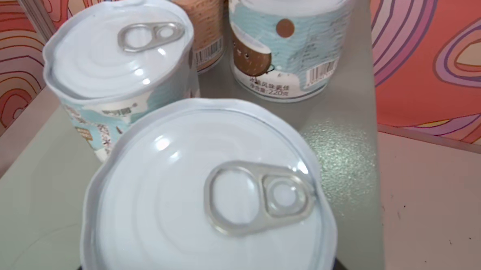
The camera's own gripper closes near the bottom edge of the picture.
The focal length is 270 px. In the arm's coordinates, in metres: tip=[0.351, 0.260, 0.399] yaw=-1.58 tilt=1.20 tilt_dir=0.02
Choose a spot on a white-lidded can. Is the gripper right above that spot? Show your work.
White-lidded can: at (209, 233)
Spot straight below the gripper: (202, 262)
Error right in the image ≈ 0.005 m
Error up in the image ≈ 0.000 m
Image right, in the arm's axes = (cos(yaw), sin(yaw)) = (cos(-1.58), sin(-1.58)) = (-0.009, -1.000)
Image up, in the arm's axes = (-sin(yaw), cos(yaw)) = (1.000, -0.009)
Move = error right × image right + error up × image up = 0.005 × (-0.009, -1.000) + 0.000 × (1.000, -0.009) = (0.000, -0.005) m
Target = tip + move = (0.351, 0.260) + (0.000, -0.005) = (0.351, 0.255) m
Length of the move = √(0.000² + (-0.005)²) = 0.005 m
Lined up (within 0.02 m)? 0.005 < 0.02, so yes
